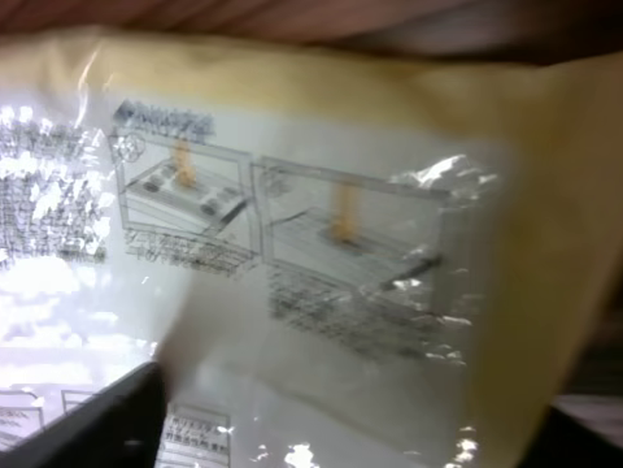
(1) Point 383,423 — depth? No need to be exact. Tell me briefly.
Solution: Point 383,423 appears at a camera distance of 9 cm.
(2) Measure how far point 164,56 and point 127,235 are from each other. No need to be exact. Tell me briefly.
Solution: Measured point to point, point 164,56 and point 127,235 are 4 cm apart.
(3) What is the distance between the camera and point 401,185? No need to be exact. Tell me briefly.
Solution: From where the picture was taken, point 401,185 is about 7 cm away.
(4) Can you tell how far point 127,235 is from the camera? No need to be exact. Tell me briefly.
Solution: Point 127,235 appears at a camera distance of 9 cm.
